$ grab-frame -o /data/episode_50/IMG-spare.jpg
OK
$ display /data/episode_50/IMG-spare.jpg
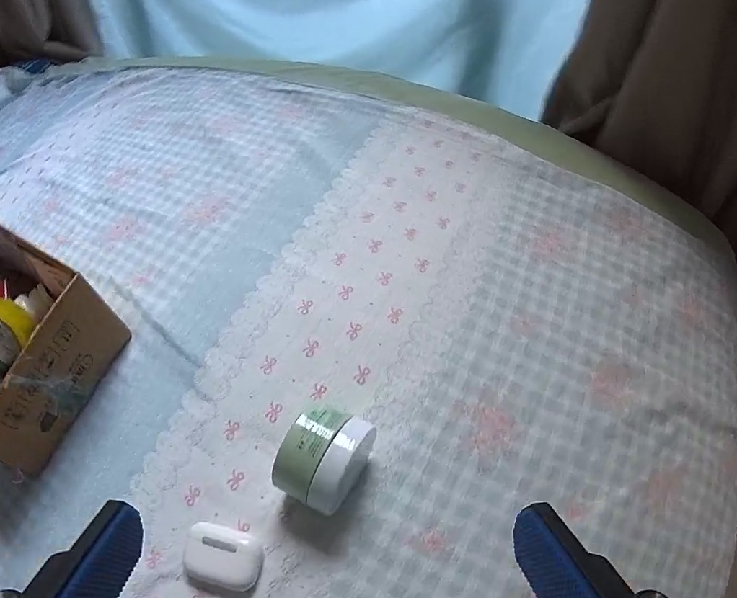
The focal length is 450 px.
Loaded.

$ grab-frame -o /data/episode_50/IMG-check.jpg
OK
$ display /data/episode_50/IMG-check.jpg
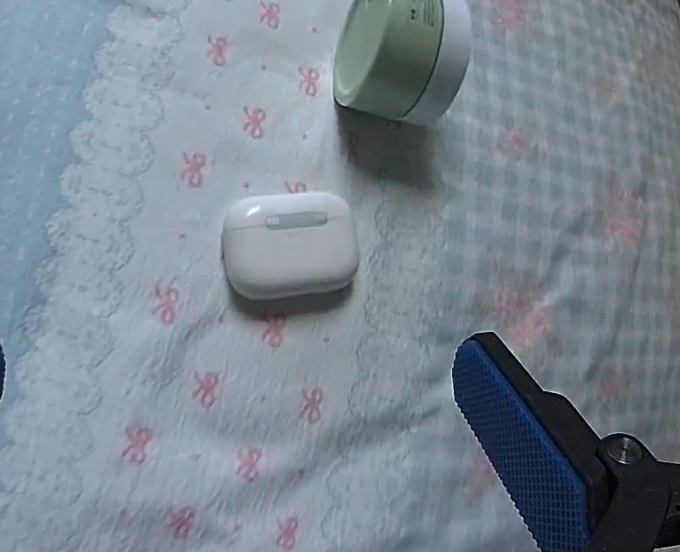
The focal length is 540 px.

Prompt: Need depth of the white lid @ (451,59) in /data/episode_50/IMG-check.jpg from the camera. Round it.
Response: approximately 22 cm

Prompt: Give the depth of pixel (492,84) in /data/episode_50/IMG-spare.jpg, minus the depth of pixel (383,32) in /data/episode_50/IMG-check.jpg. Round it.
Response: 52 cm

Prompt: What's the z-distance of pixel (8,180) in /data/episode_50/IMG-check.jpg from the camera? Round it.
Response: approximately 19 cm

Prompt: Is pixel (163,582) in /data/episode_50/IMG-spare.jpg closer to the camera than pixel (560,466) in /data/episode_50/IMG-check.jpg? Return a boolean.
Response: false

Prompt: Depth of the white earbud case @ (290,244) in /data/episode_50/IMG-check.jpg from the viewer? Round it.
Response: approximately 22 cm

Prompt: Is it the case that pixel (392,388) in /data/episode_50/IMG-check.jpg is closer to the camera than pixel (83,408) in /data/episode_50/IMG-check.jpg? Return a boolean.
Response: false

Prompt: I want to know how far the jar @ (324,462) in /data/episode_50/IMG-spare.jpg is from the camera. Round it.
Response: approximately 24 cm

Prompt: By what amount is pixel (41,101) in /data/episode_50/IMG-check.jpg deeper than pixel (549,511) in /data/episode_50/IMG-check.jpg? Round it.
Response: approximately 12 cm

